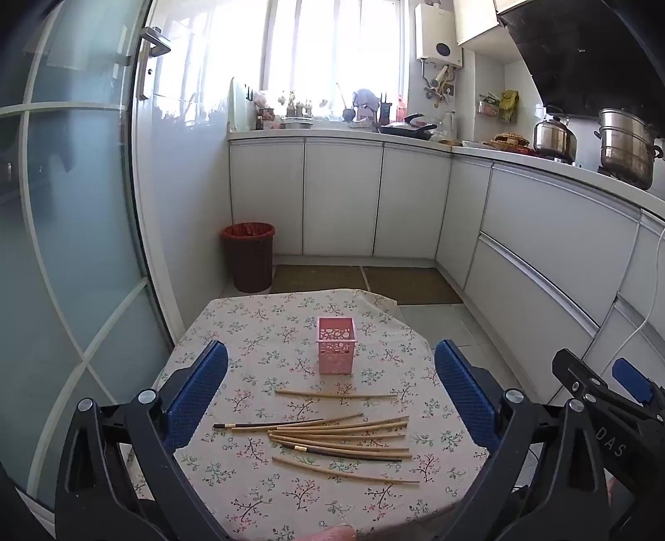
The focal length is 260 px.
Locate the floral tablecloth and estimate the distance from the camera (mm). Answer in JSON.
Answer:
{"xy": [233, 329], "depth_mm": 612}

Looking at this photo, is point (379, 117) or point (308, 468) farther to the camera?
point (379, 117)

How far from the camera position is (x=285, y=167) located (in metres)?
1.22

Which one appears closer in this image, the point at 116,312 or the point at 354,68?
the point at 116,312

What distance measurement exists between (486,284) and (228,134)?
1423 mm

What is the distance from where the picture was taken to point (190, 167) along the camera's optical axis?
0.78 meters

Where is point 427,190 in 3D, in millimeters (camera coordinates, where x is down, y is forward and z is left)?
(-450, 1305, -525)

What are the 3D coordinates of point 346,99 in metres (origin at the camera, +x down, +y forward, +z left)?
(-1.276, 1.585, -0.101)

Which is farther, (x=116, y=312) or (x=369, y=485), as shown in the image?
(x=116, y=312)

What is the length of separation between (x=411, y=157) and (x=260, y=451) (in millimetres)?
1373

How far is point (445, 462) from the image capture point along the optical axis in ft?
1.03

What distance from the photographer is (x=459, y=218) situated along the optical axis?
3.922ft

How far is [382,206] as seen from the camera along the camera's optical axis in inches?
52.94

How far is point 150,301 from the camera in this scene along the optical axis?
47.5 cm

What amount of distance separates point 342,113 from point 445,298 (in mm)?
1443

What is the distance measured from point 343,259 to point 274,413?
3.791 ft

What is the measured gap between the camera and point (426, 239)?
1447 mm

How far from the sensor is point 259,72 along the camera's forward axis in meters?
1.43
